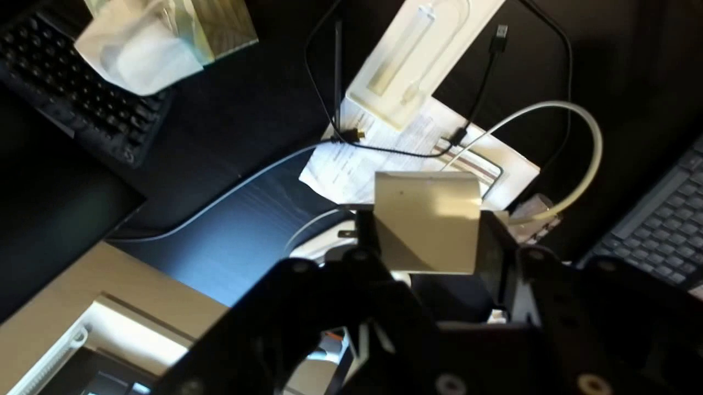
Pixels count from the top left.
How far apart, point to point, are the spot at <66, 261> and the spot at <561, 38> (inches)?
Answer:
They're about 24.6 inches apart.
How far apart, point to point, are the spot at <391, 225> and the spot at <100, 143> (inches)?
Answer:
They're about 23.6 inches apart.
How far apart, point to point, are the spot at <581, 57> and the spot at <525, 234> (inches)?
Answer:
They're about 10.0 inches apart.
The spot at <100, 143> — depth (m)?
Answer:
Roughly 0.603 metres from the viewpoint.
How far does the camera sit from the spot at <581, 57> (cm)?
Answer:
That's 48.4 centimetres.
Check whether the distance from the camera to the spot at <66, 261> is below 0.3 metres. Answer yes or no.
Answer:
No.
